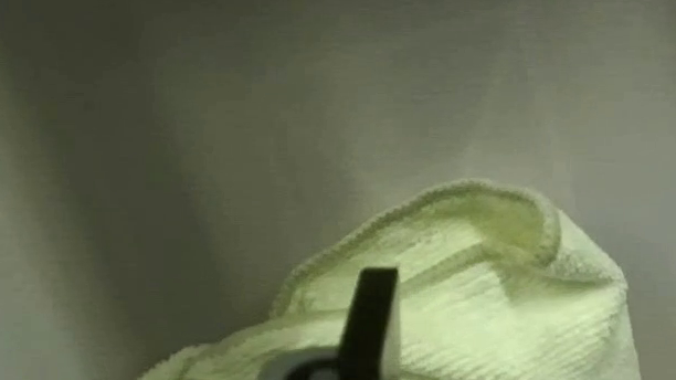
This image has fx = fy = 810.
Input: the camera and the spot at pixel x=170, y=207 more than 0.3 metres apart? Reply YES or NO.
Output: NO
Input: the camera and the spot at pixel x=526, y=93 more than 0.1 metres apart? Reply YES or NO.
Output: YES
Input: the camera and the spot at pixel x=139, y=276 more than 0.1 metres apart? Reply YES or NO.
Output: YES
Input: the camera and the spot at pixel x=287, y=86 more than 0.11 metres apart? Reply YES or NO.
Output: YES
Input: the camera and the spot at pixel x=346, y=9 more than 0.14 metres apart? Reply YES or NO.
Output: YES
